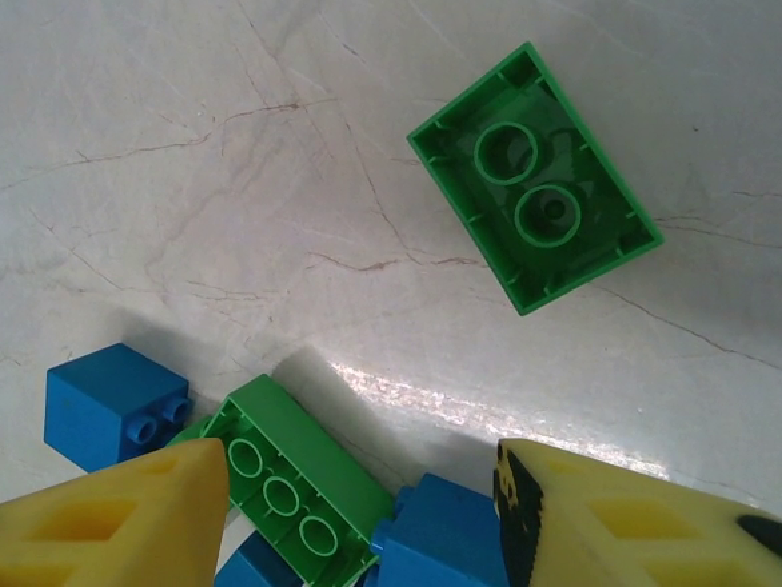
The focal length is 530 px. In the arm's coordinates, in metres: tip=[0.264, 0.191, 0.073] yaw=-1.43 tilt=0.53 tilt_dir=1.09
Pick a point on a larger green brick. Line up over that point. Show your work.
Larger green brick: pixel (306, 494)
Spot straight below the gripper: (454, 360)
Gap right in the picture ≈ -0.039 m
Gap up in the picture ≈ -0.042 m
Picture right, in the arm's axes = (cos(yaw), sin(yaw)) = (cos(-1.43), sin(-1.43)) = (0.140, -0.990)
Picture up, in the arm's axes = (-sin(yaw), cos(yaw)) = (0.990, 0.140)
Move = gap right × picture right + gap up × picture up = -0.039 × (0.140, -0.990) + (-0.042) × (0.990, 0.140) = (-0.047, 0.033) m
New position = tip + move = (0.264, 0.191) + (-0.047, 0.033) = (0.217, 0.224) m
Length of the move = √((-0.047)² + 0.033²) = 0.057 m
Lined up before the move (within 0.02 m)? 0.057 ≥ 0.02, so no
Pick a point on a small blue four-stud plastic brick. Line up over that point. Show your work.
Small blue four-stud plastic brick: pixel (115, 406)
Spot straight below the gripper: (454, 360)
Gap right in the picture ≈ -0.108 m
Gap up in the picture ≈ -0.022 m
Picture right, in the arm's axes = (cos(yaw), sin(yaw)) = (cos(-1.43), sin(-1.43)) = (0.140, -0.990)
Picture up, in the arm's axes = (-sin(yaw), cos(yaw)) = (0.990, 0.140)
Move = gap right × picture right + gap up × picture up = -0.108 × (0.140, -0.990) + (-0.022) × (0.990, 0.140) = (-0.037, 0.104) m
New position = tip + move = (0.264, 0.191) + (-0.037, 0.104) = (0.227, 0.295) m
Length of the move = √((-0.037)² + 0.104²) = 0.110 m
Lined up before the move (within 0.02 m)? 0.110 ≥ 0.02, so no
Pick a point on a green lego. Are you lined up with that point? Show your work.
Green lego: pixel (546, 207)
Spot straight below the gripper: (454, 360)
Gap right in the picture ≈ 0.025 m
Gap up in the picture ≈ 0.045 m
Picture right, in the arm's axes = (cos(yaw), sin(yaw)) = (cos(-1.43), sin(-1.43)) = (0.140, -0.990)
Picture up, in the arm's axes = (-sin(yaw), cos(yaw)) = (0.990, 0.140)
Move = gap right × picture right + gap up × picture up = 0.025 × (0.140, -0.990) + 0.045 × (0.990, 0.140) = (0.048, -0.018) m
New position = tip + move = (0.264, 0.191) + (0.048, -0.018) = (0.312, 0.173) m
Length of the move = √(0.048² + (-0.018)²) = 0.051 m
Lined up (within 0.02 m)? 0.051 ≥ 0.02, so no
